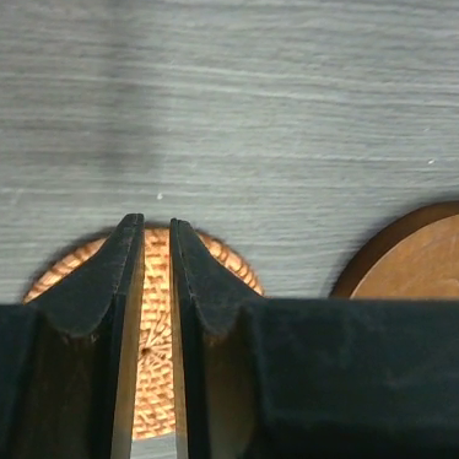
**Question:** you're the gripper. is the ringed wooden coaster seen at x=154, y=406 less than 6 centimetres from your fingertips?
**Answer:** Nope.

